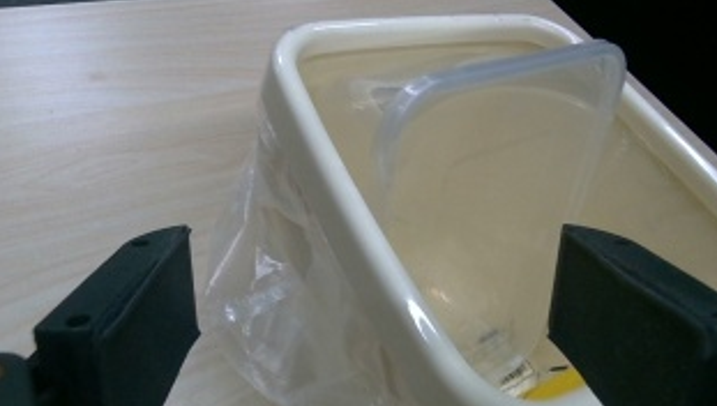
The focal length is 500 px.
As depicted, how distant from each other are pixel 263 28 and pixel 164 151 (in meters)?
0.16

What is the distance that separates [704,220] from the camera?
20.0 centimetres

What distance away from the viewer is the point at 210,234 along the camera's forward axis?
0.29m

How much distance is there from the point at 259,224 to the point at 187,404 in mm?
106

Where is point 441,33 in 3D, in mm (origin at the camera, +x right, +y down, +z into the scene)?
(36, -74, 222)

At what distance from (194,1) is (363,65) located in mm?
277

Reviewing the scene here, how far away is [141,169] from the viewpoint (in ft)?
0.99

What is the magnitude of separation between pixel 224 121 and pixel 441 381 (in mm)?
275

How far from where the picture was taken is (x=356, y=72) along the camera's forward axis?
208 mm

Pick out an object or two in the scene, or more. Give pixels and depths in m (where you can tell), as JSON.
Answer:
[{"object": "bin", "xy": [356, 231], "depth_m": 0.135}, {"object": "clear rounded plastic lid", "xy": [492, 162]}, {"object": "crinkled clear plastic bag", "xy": [287, 314]}]

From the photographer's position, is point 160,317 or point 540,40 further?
point 540,40

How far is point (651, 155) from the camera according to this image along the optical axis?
214mm

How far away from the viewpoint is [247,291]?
0.19m

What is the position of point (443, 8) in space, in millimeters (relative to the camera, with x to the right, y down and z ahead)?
(87, -201, 526)

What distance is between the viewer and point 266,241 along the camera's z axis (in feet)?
0.63

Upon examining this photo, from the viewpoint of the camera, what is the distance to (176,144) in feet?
1.06

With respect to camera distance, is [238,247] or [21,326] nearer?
[238,247]

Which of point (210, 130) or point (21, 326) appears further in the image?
point (210, 130)
